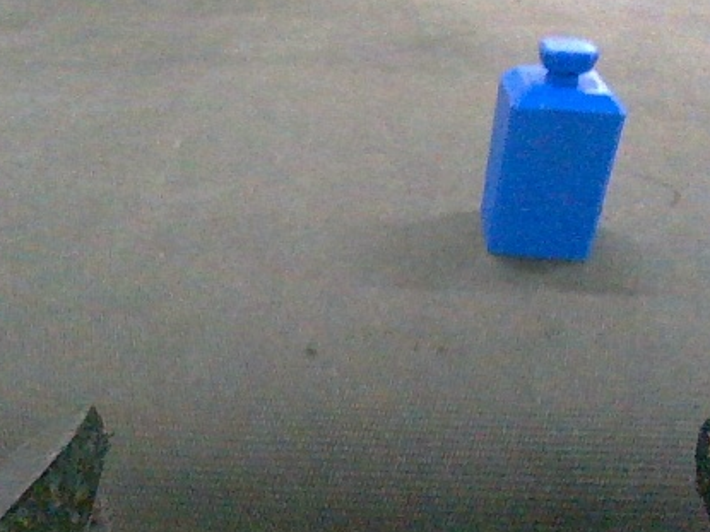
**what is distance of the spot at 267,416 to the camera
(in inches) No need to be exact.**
9 inches

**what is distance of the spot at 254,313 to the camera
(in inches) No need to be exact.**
11 inches

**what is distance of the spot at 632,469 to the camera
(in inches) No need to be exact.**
9 inches

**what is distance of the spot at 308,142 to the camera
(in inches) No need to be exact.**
17 inches

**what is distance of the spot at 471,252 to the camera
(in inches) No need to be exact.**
13 inches

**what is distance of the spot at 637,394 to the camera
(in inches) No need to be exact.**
10 inches

